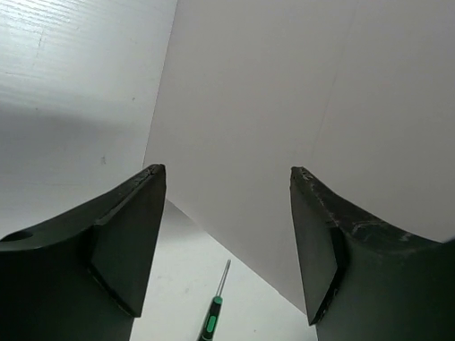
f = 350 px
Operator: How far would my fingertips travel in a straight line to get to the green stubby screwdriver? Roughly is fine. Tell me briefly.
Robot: 329 mm from the fingertips.
